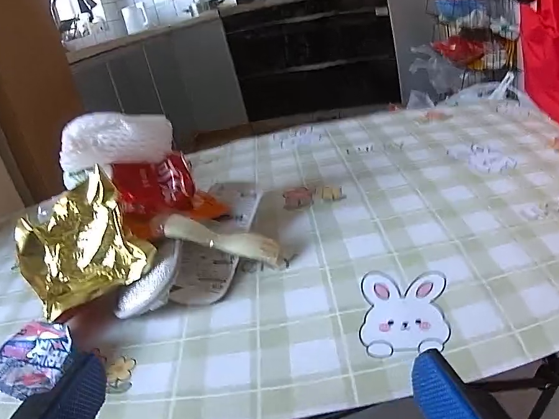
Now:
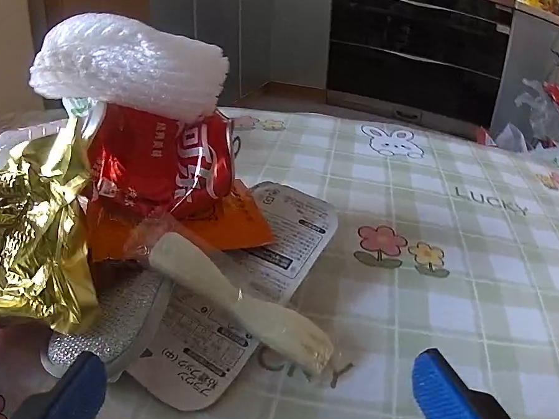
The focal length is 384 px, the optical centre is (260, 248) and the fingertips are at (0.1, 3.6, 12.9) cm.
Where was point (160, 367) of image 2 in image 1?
[187, 291]
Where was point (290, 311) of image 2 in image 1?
[250, 235]
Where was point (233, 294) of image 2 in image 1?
[216, 237]
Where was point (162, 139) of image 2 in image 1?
[146, 178]
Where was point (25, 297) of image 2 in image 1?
[102, 274]
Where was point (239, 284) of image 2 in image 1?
[218, 232]
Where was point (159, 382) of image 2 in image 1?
[190, 297]
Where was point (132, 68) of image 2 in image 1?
[122, 139]
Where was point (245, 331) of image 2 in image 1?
[228, 255]
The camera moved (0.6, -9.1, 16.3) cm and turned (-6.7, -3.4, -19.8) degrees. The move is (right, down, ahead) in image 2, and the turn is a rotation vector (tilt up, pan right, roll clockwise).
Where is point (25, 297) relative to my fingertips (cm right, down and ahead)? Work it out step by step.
Match in image 1: (102, 274)
Lens distortion: too large to triangulate
Depth ≈ 18.5 cm
Right of the camera ≈ -13.2 cm
Down from the camera ≈ 2.7 cm
Offset = (right, down, depth) − fingertips = (-13.2, 2.7, 18.5) − (0.1, 3.6, 12.9) = (-13.3, -0.9, 5.6) cm
Would the fingertips close on that exact spot? no
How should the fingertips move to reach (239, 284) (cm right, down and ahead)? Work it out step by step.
Match in image 1: (218, 232)
Lens distortion: small
Corrected for the turn = (218, 232) rotated by (6.7, 3.4, 19.8) degrees = (256, 178)
Shift in y = 178 − 284 = -106 px
Pixels from centre = 178 − 248 = -70 px
Depth = (focal length × move down − pixels from centre × move ahead) / shift = (384 × (-9.1) − (-70) × 16.3) / (-106) = (-3494.4 − (-1141)) / (-106) = -2353.4 / (-106) = 22.2 cm
Right of the camera = (x − centre x) × depth / focal length = (239 − 260) × 22.2 / 384 = -1.2 cm
Down from the camera = (y − centre y) × depth / focal length = (284 − 248) × 22.2 / 384 = 2.1 cm
Offset = (right, down, depth) − fingertips = (-1.2, 2.1, 22.2) − (0.1, 3.6, 12.9) = (-1.3, -1.5, 9.3) cm
Would the fingertips close on that exact spot? no
